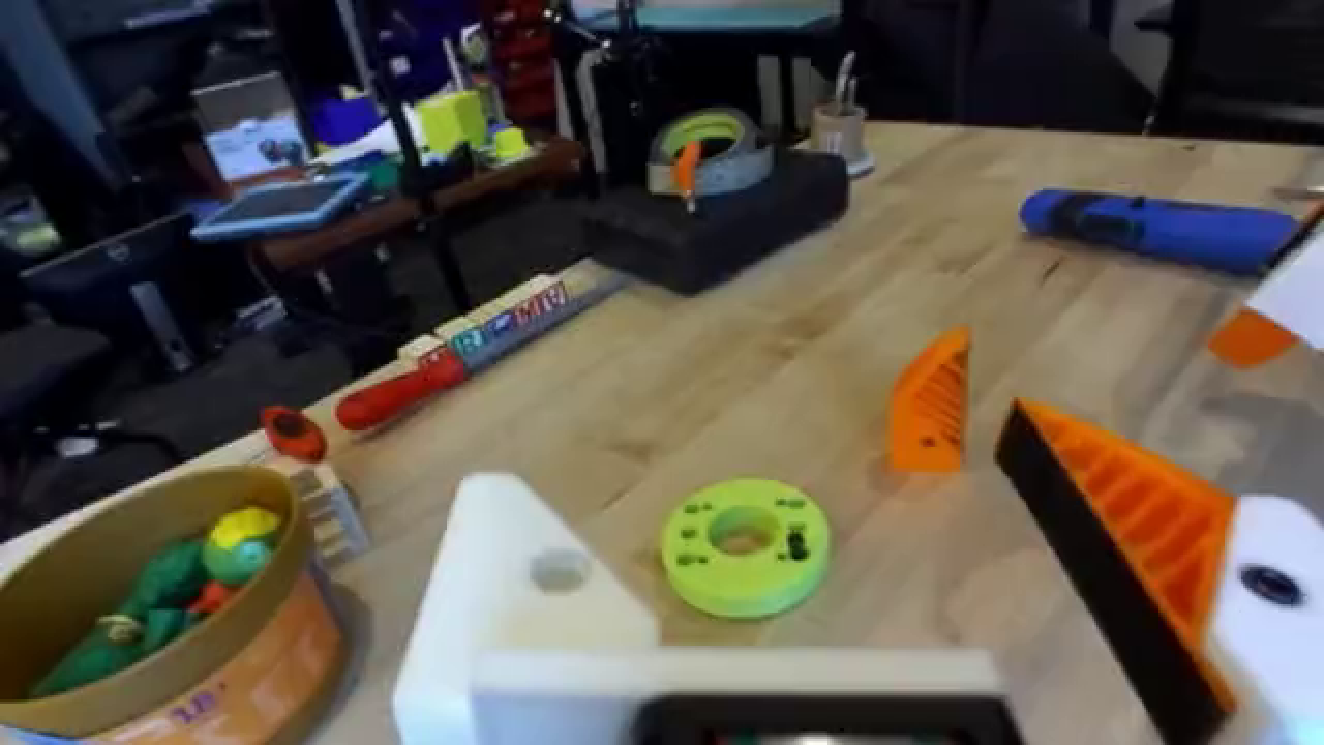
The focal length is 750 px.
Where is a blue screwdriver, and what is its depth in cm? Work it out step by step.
Location: (1159, 224)
Opposite edges: (1154, 260), (1160, 200)
Apparent span = sqrt((1160 - 1154)**2 + (260 - 200)**2) = 60 px
Real span ~ 4.6 cm
Depth = focal length * real span / apparent span = 750 * 4.6 / 60 = 57.5 cm
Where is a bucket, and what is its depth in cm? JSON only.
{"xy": [154, 601], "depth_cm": 36.4}
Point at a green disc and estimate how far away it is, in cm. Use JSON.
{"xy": [747, 543], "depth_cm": 41.9}
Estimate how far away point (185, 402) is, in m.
2.59
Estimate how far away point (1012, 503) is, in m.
0.41
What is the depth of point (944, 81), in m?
1.79
